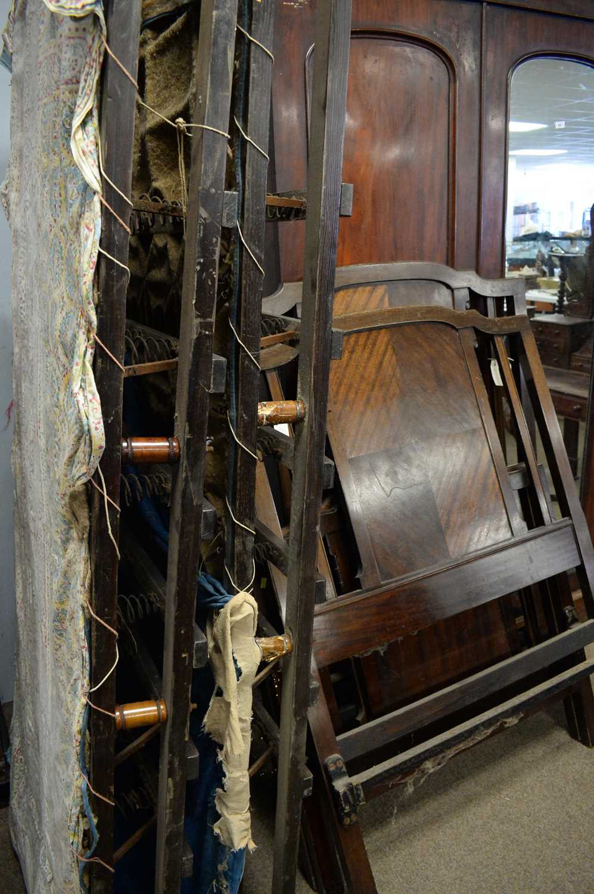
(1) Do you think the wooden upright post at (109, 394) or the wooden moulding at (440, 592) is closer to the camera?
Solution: the wooden upright post
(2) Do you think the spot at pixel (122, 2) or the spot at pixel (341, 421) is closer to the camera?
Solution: the spot at pixel (122, 2)
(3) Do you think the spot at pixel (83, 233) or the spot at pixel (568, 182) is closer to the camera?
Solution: the spot at pixel (83, 233)
